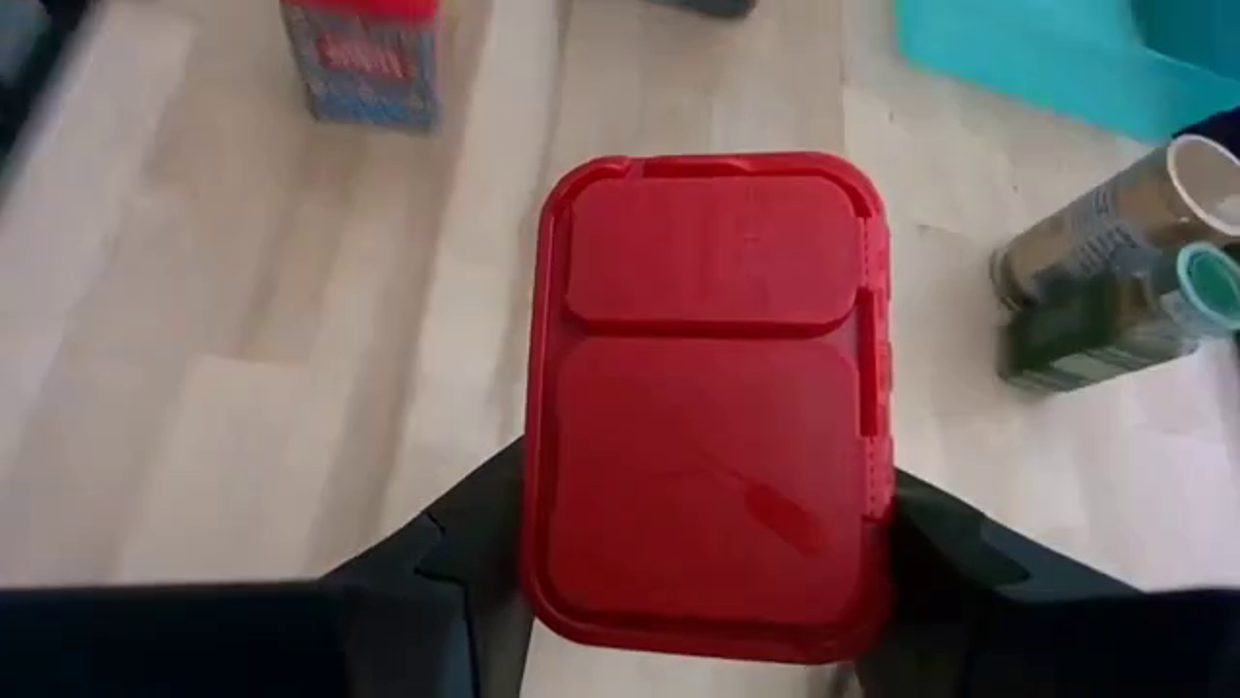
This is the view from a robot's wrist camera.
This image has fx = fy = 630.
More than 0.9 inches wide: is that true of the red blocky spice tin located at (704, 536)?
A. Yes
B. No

A. Yes

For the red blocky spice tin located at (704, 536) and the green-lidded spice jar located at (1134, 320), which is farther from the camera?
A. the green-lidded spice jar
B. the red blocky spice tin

A. the green-lidded spice jar

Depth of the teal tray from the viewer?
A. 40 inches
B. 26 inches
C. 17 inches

C. 17 inches

